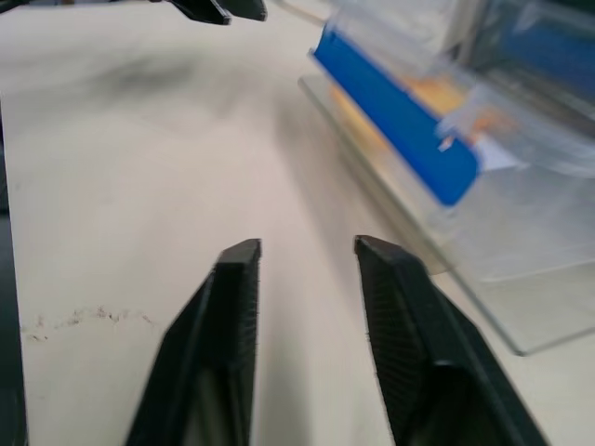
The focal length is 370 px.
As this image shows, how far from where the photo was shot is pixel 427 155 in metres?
0.149

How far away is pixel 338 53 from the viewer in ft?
0.683

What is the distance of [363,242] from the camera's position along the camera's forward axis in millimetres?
95

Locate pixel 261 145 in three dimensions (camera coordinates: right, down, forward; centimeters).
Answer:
(-2.3, -5.8, 27.8)

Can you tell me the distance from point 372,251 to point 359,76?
13.6 cm

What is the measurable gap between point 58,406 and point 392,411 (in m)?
0.125

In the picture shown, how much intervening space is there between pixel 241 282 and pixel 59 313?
13.1 cm

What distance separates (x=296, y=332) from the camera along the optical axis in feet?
0.525

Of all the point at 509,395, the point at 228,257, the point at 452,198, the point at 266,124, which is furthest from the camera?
the point at 266,124

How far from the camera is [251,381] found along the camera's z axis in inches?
2.94

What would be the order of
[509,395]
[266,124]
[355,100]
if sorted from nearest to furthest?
[509,395], [355,100], [266,124]

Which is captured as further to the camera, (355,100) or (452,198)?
(355,100)

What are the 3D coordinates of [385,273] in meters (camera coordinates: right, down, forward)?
(0.019, 0.011, 0.075)

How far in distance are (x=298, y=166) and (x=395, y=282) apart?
19.8 centimetres

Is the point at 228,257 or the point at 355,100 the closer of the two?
the point at 228,257

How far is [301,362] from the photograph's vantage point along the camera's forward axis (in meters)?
0.149

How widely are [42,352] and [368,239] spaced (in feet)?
0.457

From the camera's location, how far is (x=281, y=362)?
0.491 ft

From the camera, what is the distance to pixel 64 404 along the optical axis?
133 millimetres

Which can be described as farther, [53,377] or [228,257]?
[53,377]

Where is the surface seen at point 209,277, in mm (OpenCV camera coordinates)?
(-17, 11, 74)

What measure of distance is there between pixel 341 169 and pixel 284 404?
166 mm

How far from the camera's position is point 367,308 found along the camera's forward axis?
91 mm
